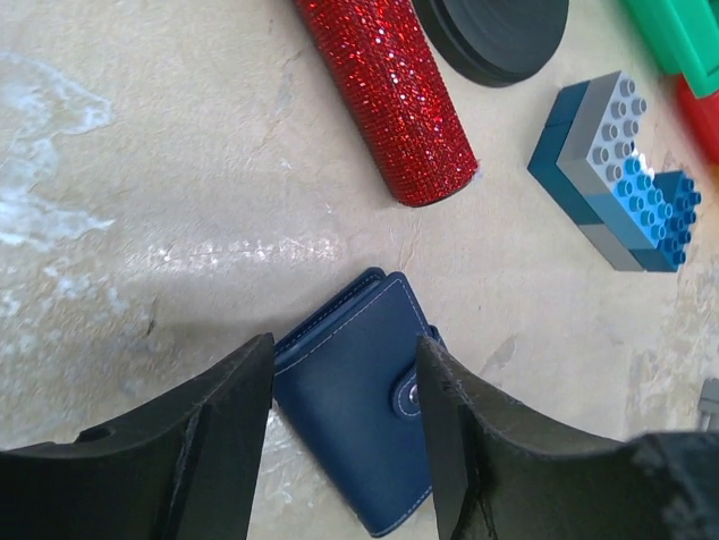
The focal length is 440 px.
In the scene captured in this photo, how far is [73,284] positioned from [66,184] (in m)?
0.033

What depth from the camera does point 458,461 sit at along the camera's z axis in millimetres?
83

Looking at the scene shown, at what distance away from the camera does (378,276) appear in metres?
0.207

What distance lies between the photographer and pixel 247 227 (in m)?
0.178

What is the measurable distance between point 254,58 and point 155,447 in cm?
15.8

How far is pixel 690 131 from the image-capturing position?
1.245ft

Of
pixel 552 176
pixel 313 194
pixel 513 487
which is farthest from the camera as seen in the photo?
pixel 552 176

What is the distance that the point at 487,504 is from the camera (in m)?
0.066

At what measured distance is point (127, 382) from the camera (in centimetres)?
15.7

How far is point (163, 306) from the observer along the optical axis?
163 millimetres

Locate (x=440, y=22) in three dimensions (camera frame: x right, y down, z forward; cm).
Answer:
(3.9, -11.9, 21.1)

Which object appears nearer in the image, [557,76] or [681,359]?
[557,76]

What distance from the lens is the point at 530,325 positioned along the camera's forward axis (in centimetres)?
27.4

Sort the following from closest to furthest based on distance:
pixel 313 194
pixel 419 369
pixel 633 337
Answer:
pixel 419 369 → pixel 313 194 → pixel 633 337

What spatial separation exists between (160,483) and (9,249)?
0.115 m

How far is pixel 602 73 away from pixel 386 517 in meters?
0.316

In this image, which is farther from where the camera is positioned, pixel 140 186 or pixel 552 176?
pixel 552 176

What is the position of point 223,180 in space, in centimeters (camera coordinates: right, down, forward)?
(-5.2, -3.4, 17.2)

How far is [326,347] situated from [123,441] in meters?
0.113

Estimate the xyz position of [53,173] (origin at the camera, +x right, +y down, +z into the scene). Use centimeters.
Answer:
(-9.9, -3.1, 14.4)

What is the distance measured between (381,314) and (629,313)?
0.251 m

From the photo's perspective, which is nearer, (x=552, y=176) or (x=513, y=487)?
(x=513, y=487)

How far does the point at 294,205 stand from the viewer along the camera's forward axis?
0.188 meters
